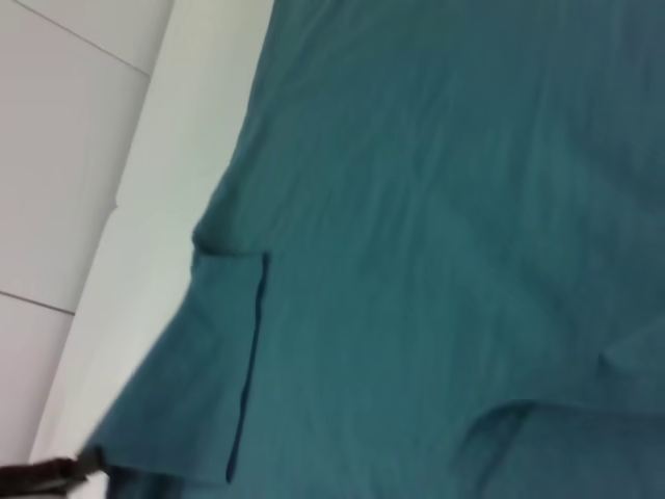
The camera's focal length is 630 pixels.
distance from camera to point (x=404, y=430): 36.7cm
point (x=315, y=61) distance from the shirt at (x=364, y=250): 23.6cm
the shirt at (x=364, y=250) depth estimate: 45.0cm
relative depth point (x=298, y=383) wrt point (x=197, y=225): -17.3cm
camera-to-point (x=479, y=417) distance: 33.1cm
